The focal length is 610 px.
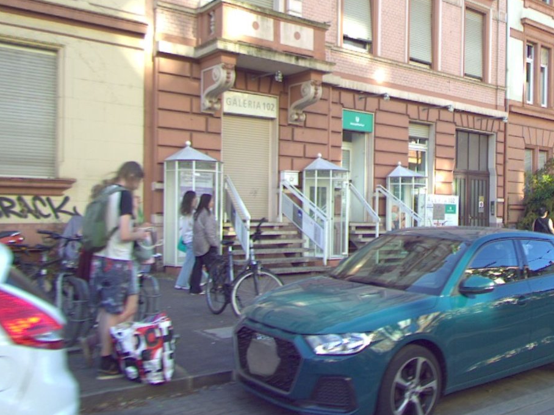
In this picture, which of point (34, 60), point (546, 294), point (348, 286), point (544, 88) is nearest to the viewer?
point (348, 286)

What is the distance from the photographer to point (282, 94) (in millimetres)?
14072

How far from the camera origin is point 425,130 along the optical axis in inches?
679

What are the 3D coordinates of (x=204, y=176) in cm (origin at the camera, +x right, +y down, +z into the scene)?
(-140, -59, 1243)

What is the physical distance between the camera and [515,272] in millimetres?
5220

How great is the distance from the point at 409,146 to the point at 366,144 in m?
1.36

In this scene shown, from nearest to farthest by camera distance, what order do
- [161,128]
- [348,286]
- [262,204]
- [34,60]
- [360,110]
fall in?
[348,286] → [34,60] → [161,128] → [262,204] → [360,110]

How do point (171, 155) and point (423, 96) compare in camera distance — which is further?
point (423, 96)

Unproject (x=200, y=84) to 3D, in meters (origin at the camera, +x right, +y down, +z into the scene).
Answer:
(-1.54, -2.46, 12.88)

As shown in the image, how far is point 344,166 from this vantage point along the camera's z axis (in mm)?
16396

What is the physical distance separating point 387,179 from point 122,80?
7.23 m

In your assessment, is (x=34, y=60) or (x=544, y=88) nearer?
(x=34, y=60)

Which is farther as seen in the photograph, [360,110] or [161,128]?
[360,110]

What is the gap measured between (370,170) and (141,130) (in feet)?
20.7

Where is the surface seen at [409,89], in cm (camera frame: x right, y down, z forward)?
(365, -313, 1632)

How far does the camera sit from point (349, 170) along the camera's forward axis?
1410cm

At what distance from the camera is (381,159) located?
15.9 meters

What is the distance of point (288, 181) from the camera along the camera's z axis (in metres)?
13.8

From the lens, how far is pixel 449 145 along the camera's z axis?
688 inches

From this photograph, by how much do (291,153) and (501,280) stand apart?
945 centimetres

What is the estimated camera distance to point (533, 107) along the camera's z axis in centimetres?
1962

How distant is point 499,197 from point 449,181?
247 centimetres

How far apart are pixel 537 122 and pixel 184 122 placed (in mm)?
13079
